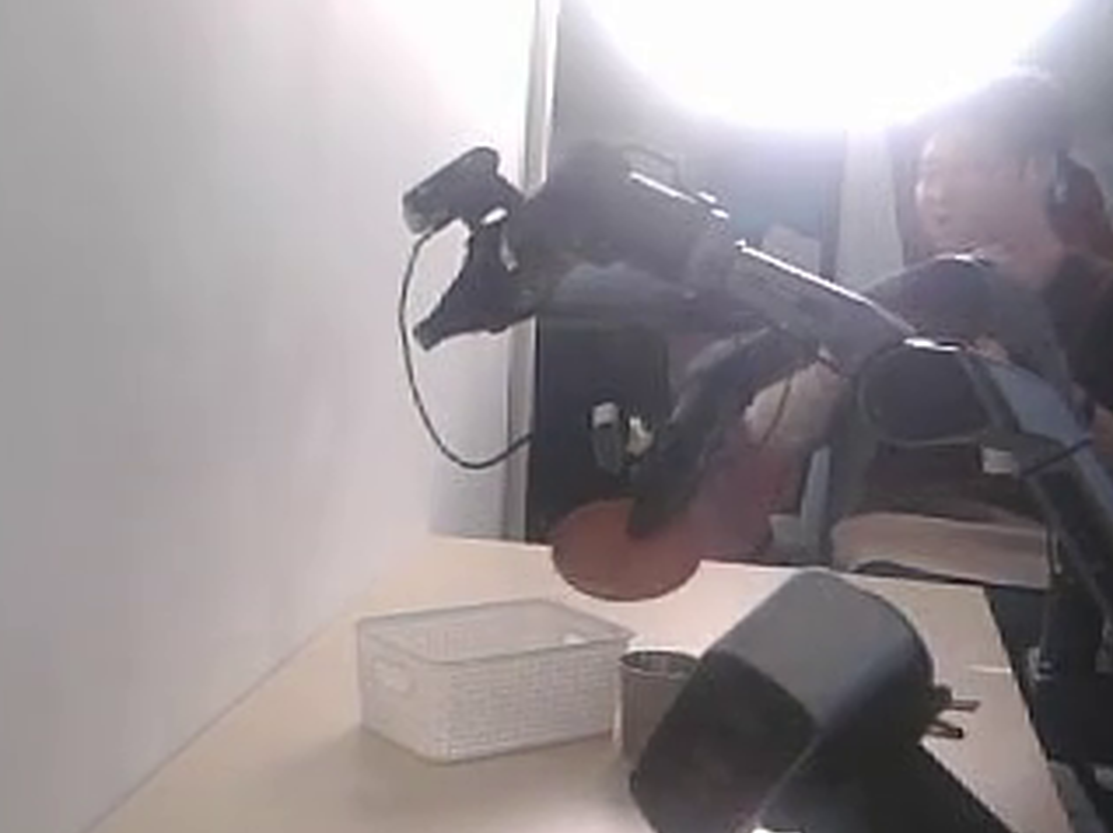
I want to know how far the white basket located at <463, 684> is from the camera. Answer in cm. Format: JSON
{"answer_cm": 119.9}
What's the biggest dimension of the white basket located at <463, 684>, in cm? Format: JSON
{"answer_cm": 18.5}
